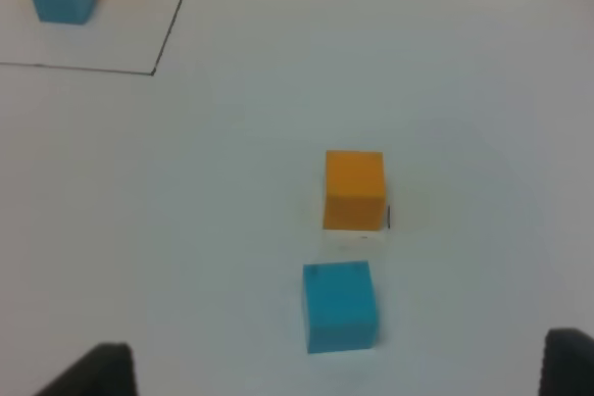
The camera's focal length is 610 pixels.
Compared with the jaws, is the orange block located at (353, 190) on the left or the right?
right

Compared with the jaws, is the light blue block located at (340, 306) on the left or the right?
right

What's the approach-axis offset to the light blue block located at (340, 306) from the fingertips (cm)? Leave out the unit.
21.1

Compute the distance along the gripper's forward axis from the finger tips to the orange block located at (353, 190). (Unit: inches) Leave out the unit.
11.2

